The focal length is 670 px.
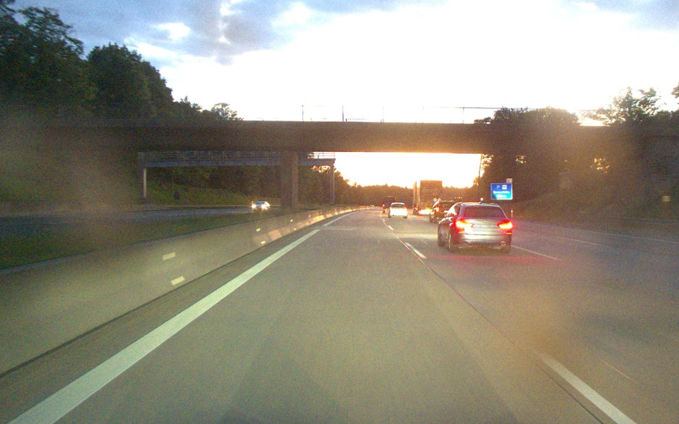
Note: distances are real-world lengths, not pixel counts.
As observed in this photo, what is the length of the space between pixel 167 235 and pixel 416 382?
7.64 meters

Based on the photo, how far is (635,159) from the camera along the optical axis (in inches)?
1781

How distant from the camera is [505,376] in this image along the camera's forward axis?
579cm

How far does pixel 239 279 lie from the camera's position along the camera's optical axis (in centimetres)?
1248

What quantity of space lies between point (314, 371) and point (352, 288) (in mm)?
5371

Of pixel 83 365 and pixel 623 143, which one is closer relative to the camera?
pixel 83 365

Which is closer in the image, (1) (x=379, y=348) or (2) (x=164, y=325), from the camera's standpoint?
(1) (x=379, y=348)

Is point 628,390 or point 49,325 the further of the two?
point 49,325

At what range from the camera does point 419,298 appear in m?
10.3

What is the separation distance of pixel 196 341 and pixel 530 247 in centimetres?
1614

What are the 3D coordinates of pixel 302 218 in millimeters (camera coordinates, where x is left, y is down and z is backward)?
(2082, 343, -37610)

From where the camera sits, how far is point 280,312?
896 centimetres

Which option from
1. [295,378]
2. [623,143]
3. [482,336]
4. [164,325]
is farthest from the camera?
[623,143]

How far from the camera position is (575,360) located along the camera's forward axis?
6.32 metres

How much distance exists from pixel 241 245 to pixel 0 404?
13189mm

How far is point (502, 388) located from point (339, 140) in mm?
40184

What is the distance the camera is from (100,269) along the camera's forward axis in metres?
8.44

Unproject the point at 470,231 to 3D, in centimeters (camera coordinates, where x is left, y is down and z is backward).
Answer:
(-358, 52, -1817)

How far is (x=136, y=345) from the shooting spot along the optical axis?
22.6ft

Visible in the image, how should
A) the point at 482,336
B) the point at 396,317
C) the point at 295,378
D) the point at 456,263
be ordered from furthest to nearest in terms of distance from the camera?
the point at 456,263
the point at 396,317
the point at 482,336
the point at 295,378

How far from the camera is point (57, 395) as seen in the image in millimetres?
5177

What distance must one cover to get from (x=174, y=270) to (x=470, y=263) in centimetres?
729

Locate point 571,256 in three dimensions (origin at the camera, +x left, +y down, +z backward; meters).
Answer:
(-6.41, 1.17, -18.25)
